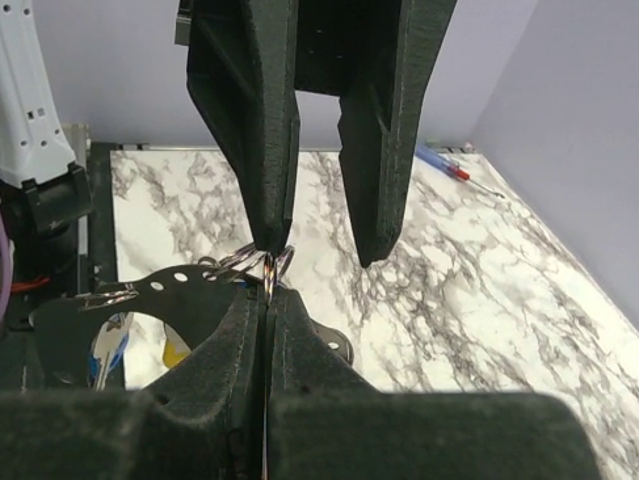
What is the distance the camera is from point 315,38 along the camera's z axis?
6.64 inches

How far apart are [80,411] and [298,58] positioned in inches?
6.29

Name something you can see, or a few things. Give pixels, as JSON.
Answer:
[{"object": "thin silver keyring", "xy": [252, 262]}]

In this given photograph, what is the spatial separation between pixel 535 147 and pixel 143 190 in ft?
2.228

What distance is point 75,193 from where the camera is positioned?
1.701 feet

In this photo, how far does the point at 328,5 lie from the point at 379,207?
0.239 feet

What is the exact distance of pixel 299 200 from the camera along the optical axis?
0.796m

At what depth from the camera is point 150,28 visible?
28.31 inches

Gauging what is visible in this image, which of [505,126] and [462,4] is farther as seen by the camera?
[505,126]

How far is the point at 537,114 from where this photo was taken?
0.925m

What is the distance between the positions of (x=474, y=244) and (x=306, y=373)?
2.548 feet

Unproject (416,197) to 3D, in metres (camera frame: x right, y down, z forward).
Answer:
(0.163, -0.072, 0.876)

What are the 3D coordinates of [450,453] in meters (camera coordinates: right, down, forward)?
(0.008, 0.013, 0.031)

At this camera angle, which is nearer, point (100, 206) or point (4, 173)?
point (4, 173)

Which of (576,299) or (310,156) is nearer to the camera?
(576,299)

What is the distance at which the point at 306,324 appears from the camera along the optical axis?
0.110 metres

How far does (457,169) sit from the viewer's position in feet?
3.082

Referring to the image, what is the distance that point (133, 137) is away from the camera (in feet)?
2.737
